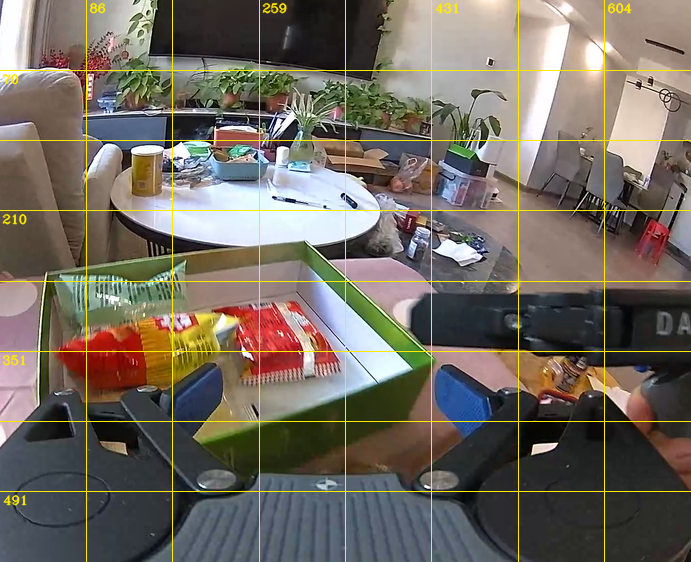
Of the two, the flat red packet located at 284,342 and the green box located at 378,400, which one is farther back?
flat red packet
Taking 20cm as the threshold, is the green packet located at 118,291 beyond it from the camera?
Yes.
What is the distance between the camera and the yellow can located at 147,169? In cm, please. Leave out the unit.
81.6
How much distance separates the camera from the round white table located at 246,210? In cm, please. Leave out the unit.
87.2
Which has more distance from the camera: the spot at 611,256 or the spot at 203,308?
spot at 611,256
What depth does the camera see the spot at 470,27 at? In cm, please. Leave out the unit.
268.6
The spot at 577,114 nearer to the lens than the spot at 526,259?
No.
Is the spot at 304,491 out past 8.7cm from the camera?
No.
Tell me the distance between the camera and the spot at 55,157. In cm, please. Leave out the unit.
42.9
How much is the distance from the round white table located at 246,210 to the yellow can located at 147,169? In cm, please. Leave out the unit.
27.7
